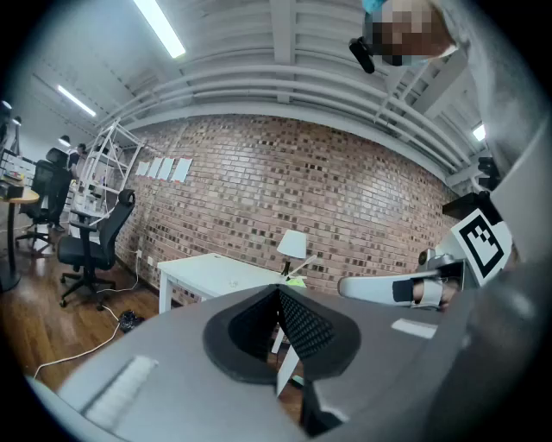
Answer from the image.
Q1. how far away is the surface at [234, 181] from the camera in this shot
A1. About 117.2cm

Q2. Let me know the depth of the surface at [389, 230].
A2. About 103.6cm

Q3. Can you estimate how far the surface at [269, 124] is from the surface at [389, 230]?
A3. About 168.1cm

